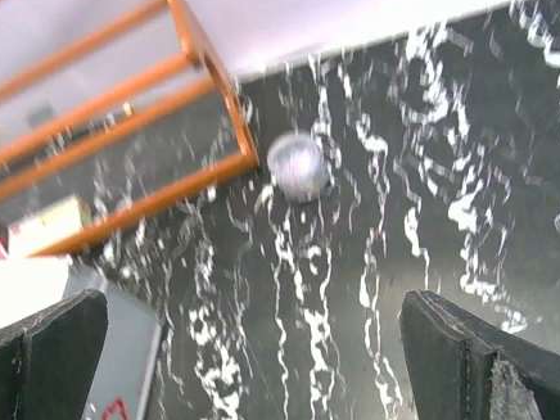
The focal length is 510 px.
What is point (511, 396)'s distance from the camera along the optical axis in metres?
0.079

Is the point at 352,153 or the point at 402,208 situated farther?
the point at 352,153

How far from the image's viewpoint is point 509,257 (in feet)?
1.551

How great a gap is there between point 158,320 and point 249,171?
0.703 ft

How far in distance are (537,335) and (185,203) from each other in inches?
16.91

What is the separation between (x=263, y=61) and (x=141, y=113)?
0.644 ft

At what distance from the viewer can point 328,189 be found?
0.588m

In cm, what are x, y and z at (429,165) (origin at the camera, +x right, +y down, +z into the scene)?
(16.4, -4.9, 55.8)

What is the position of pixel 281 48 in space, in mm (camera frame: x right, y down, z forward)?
(3, -229, 732)

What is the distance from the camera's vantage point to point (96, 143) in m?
0.771

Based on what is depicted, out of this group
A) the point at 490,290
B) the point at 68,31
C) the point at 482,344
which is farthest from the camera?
the point at 68,31

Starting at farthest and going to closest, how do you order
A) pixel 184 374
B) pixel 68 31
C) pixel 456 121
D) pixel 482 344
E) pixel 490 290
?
pixel 68 31 → pixel 456 121 → pixel 184 374 → pixel 490 290 → pixel 482 344

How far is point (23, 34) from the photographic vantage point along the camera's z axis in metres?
0.723

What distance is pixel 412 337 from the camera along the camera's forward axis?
0.136 m

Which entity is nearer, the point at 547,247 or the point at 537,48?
the point at 547,247

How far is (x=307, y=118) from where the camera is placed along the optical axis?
0.658 m

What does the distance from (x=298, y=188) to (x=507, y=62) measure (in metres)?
0.284

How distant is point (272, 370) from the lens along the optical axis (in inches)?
19.54

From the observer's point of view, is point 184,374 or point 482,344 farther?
point 184,374

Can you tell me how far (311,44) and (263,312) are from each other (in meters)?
0.394

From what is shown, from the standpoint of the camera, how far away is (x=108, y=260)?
2.144ft

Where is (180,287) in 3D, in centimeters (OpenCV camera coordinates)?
(-11.7, 9.1, 58.9)

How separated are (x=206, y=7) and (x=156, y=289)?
1.242 ft
